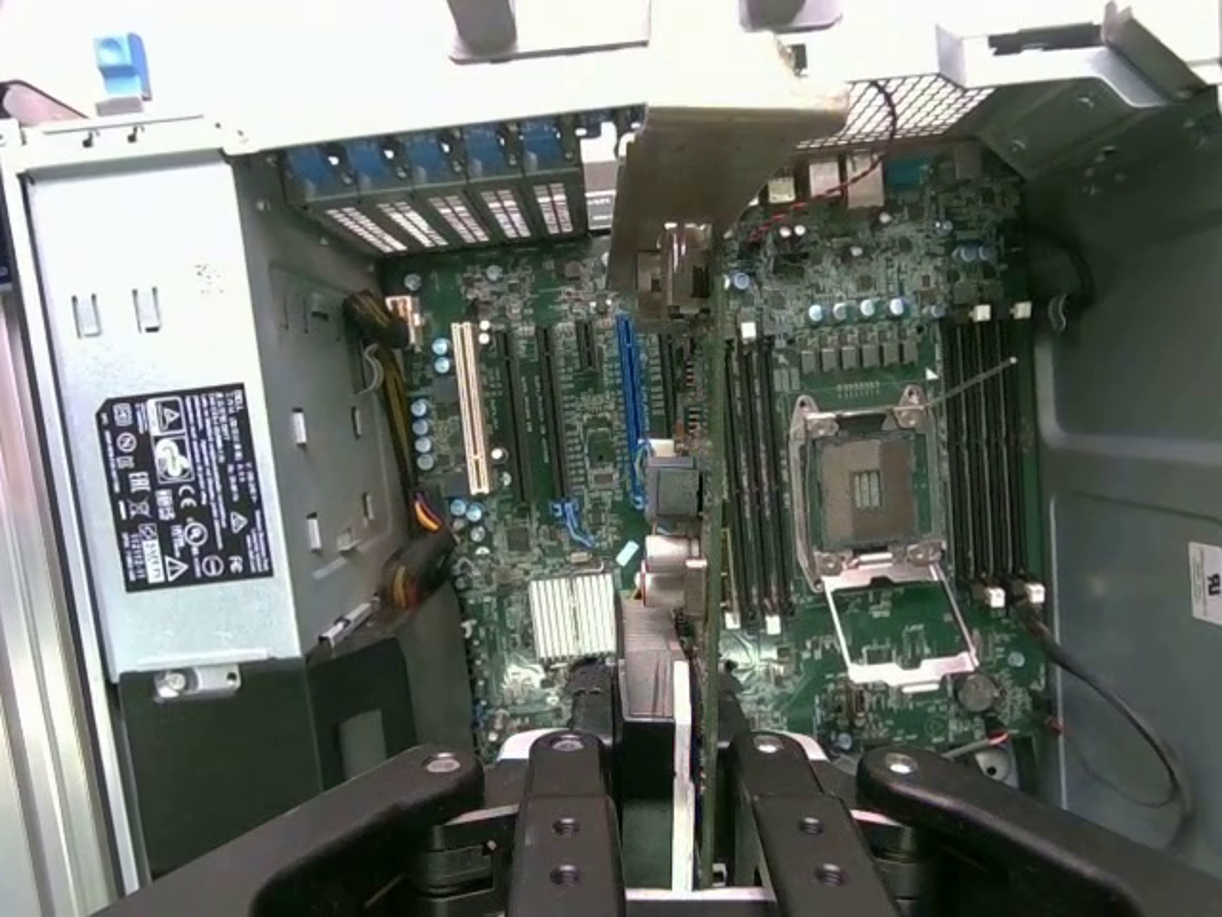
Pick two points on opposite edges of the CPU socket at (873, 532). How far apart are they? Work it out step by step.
Physical span ~ 13.8 cm
Edges: (852, 408), (900, 689)
Span in pixels = sqrt((900 - 852)**2 + (689 - 408)**2) = 285 px
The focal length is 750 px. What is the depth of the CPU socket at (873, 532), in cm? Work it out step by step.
Distance = focal length * physical span / span in pixels = 750 * 13.8 / 285 = 36.3 cm
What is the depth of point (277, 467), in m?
0.25
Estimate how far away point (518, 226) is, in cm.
34.6
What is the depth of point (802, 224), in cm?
37.4
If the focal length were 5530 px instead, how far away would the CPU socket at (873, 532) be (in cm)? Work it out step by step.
Distance = focal length * physical span / span in pixels = 5530 * 13.8 / 285 = 267.8 cm
